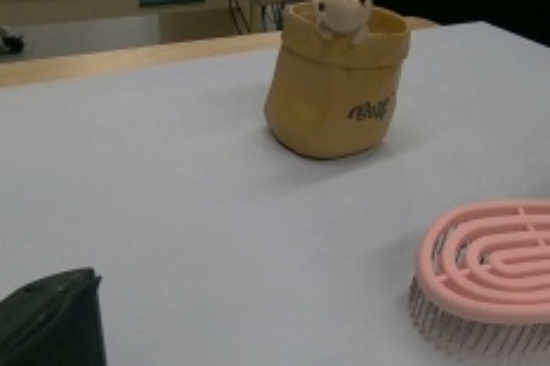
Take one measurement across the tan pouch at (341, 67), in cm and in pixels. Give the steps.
Real size ≈ 7.4 cm
Edge pixels: (278, 53), (398, 80)
Size in the image = √((398 − 278)² + (80 − 53)²) = 123 px
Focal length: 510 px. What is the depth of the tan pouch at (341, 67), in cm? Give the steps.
Distance from the camera = focal length × real size ÷ size in the image = 510 × 7.4 ÷ 123 = 30.7 cm
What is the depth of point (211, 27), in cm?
176.9
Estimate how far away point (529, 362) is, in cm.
21.6
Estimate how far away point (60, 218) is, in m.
0.249
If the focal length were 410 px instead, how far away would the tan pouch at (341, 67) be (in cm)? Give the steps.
Distance from the camera = focal length × real size ÷ size in the image = 410 × 7.4 ÷ 123 = 24.7 cm
